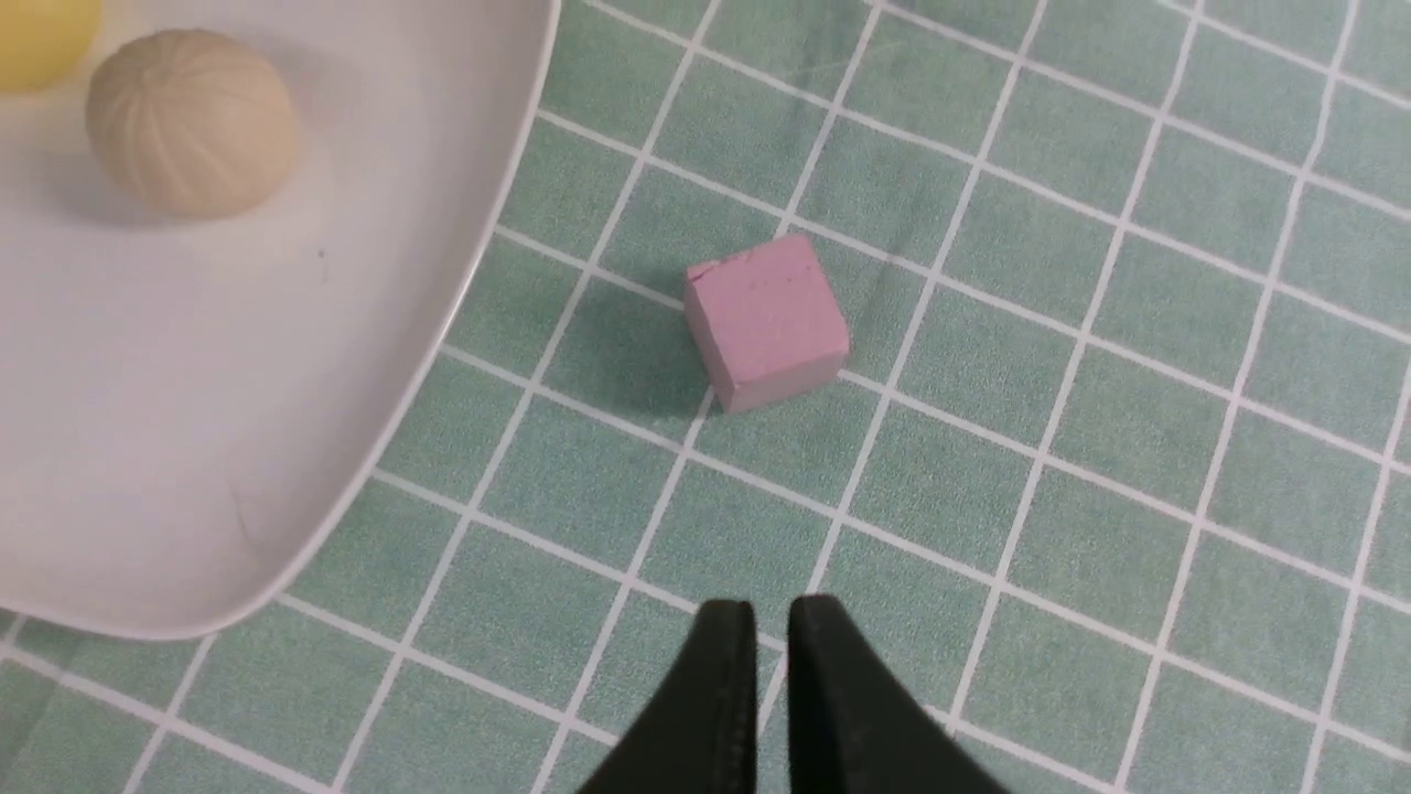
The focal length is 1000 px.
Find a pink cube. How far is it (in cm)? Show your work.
Location: (762, 304)
Edges: (739, 253), (794, 395)
Span in the image = sqrt((794 - 739)^2 + (395 - 253)^2) = 152 px
Physical span: about 4.4 cm
Distance = focal length * physical span / span in the image = 1000 * 4.4 / 152 = 28.9 cm
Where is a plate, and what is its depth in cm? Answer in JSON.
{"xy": [217, 345], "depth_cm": 28.7}
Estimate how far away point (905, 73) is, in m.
0.331
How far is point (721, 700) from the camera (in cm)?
9.0
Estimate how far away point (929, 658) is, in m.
0.287
